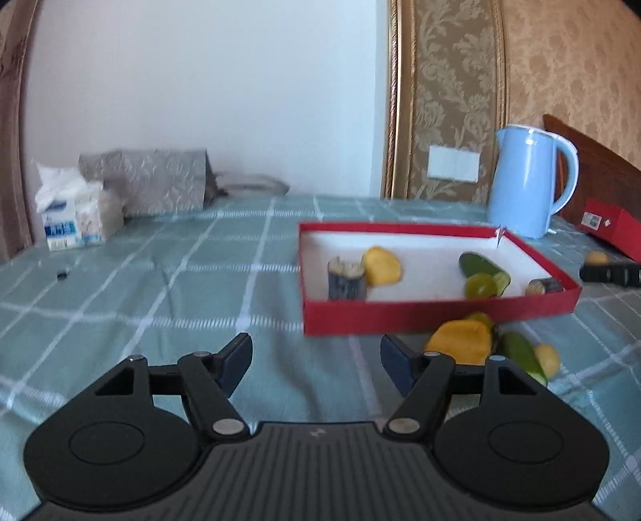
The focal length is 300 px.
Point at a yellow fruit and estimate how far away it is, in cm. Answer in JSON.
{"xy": [381, 265], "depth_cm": 29.5}
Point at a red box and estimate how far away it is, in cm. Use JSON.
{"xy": [325, 317], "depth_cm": 22.0}
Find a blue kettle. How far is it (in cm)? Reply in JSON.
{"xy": [521, 205], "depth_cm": 50.3}
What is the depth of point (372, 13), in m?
0.627
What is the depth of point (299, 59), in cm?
68.0
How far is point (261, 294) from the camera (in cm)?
28.2
